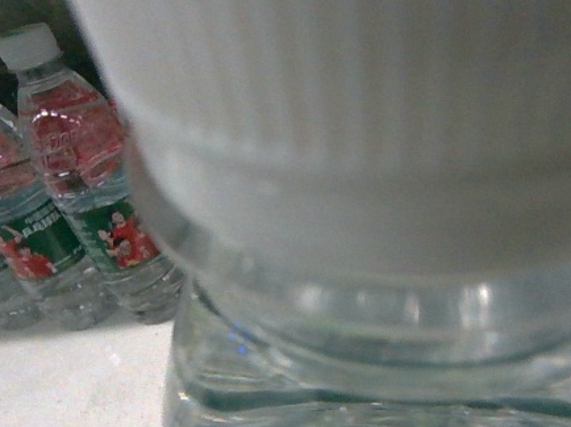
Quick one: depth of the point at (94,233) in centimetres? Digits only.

36.2

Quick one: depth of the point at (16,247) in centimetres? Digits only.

37.9

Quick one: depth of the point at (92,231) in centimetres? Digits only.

36.2

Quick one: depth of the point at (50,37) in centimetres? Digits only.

31.6

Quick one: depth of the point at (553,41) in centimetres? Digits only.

18.1

